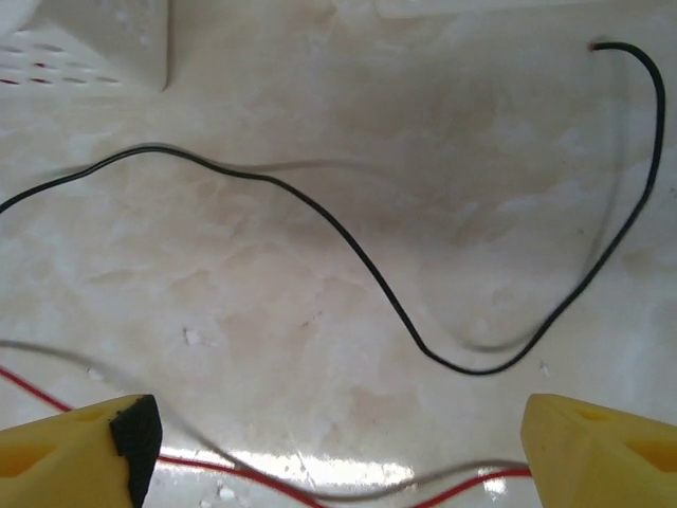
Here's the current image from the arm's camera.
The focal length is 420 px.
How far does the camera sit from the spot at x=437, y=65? Approximately 176 mm.
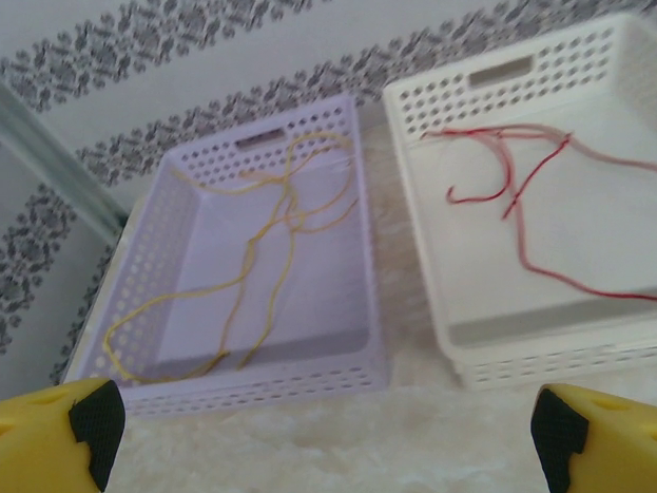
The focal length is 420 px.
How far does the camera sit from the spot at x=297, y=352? Approximately 376 mm.
